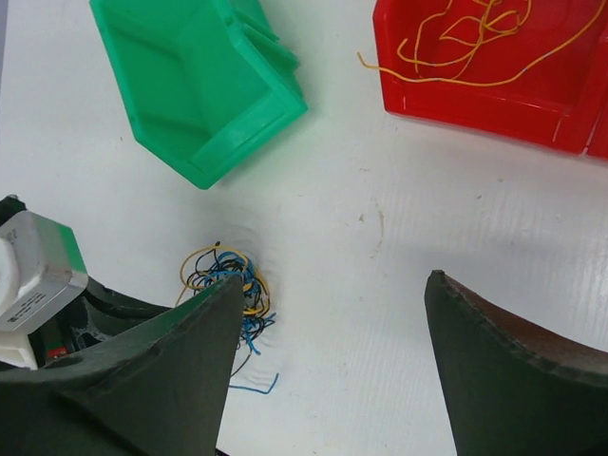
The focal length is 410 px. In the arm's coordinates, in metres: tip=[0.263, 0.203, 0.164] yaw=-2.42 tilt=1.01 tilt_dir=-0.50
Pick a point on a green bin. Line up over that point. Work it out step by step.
Green bin: at (204, 66)
Going straight down, the gripper lands at: (441, 265)
Offset right in the picture ≈ -0.217 m
Offset up in the picture ≈ 0.185 m
Picture right, in the arm's axes = (cos(yaw), sin(yaw)) = (cos(-2.42), sin(-2.42)) = (-0.751, -0.661)
Picture up, in the arm's axes = (-sin(yaw), cos(yaw)) = (0.661, -0.751)
Move = offset right × picture right + offset up × picture up = -0.217 × (-0.751, -0.661) + 0.185 × (0.661, -0.751) = (0.285, 0.005) m
Goal = tip + move = (0.263, 0.203) + (0.285, 0.005) = (0.548, 0.208) m
Distance to move = √(0.285² + 0.005²) = 0.285 m
Lined up already (within 0.02 m)? 0.285 ≥ 0.02, so no
